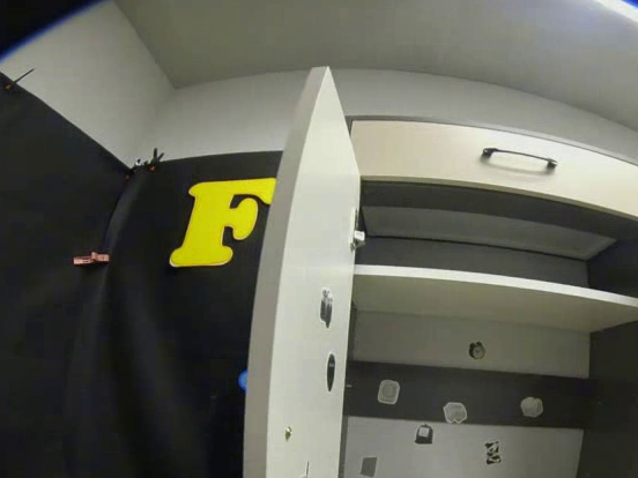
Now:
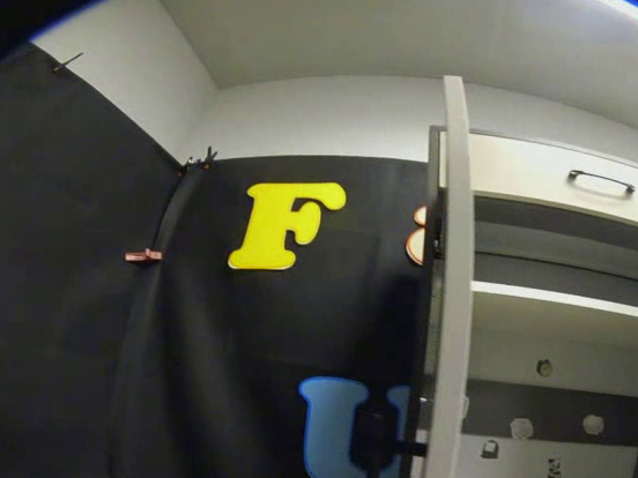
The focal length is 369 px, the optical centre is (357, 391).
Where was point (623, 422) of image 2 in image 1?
[566, 403]
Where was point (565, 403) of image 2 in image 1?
[505, 386]
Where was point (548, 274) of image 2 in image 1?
[479, 256]
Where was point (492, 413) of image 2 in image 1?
[429, 399]
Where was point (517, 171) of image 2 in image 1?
[423, 152]
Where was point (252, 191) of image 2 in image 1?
[193, 190]
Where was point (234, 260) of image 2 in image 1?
[175, 258]
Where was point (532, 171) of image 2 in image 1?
[442, 152]
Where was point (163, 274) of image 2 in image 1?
[110, 275]
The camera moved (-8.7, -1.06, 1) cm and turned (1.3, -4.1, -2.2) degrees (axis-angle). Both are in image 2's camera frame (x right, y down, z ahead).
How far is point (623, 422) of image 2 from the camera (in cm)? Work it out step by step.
Same point in image 1: (566, 403)
Lens distortion: too large to triangulate
Estimated depth ~ 61.9 cm
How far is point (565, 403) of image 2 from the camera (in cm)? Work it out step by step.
Same point in image 1: (505, 386)
Lens distortion: too large to triangulate
Estimated depth ~ 64.6 cm
